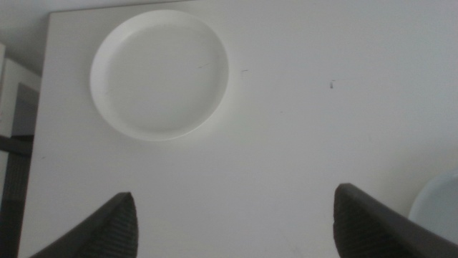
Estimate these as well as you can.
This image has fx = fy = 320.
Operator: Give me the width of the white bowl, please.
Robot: approximately 7.3 inches
